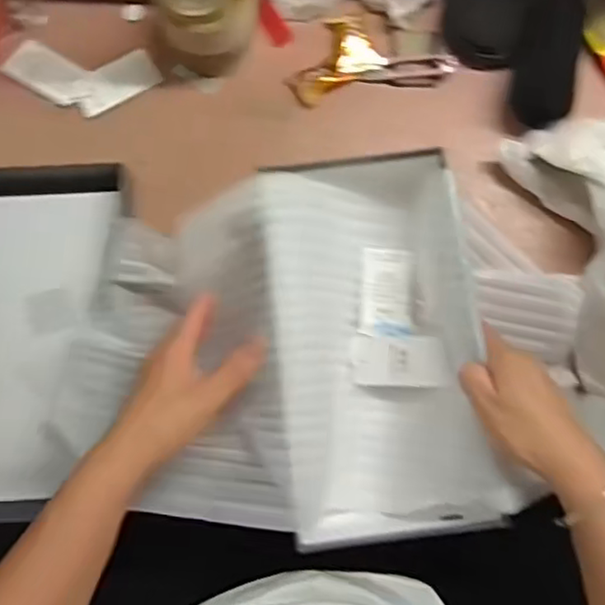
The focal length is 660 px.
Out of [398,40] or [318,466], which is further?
[398,40]

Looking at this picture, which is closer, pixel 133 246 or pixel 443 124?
pixel 133 246

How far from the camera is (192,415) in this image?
45.3 centimetres

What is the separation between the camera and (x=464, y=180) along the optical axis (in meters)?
0.62

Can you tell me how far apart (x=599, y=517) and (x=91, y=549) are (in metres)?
0.32

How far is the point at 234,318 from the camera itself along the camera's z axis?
1.796ft

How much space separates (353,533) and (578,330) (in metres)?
0.26

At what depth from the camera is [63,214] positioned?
62.2cm

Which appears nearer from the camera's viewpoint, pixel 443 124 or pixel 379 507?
pixel 379 507

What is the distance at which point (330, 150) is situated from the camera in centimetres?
64.1

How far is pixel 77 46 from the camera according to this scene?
0.66m

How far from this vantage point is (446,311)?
52.1cm

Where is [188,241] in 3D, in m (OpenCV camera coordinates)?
(-0.092, -0.052, 0.538)

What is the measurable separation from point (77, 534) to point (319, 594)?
6.82 inches

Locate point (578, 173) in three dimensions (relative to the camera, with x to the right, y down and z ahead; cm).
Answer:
(24.5, -11.5, 56.6)

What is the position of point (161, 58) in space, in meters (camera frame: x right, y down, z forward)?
(-0.137, -0.241, 0.633)

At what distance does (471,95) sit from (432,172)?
0.14 metres

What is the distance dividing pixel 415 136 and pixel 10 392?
44.7 cm

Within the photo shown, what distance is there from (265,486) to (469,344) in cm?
18.7

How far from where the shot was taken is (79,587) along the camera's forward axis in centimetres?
41.3

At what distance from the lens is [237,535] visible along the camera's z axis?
21.10 inches
